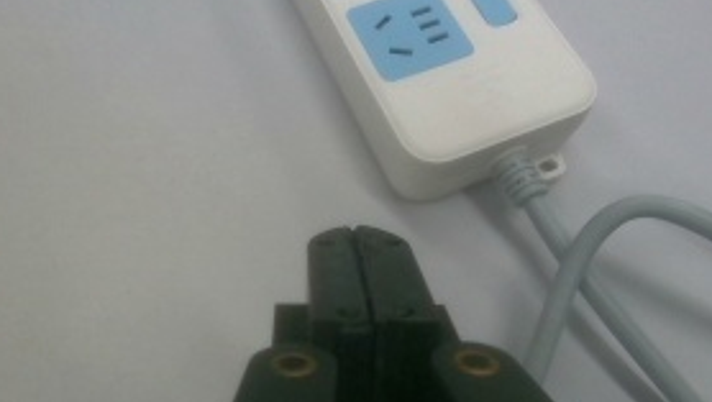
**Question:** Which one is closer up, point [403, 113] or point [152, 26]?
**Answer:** point [403, 113]

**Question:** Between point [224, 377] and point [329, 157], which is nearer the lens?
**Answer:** point [224, 377]

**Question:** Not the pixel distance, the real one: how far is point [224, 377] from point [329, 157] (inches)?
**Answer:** 3.4

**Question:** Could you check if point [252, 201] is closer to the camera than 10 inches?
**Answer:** Yes.

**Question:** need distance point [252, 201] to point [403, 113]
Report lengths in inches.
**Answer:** 2.4

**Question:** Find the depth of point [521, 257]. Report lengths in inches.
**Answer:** 7.7

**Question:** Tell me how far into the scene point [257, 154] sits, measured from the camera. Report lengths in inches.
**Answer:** 8.1

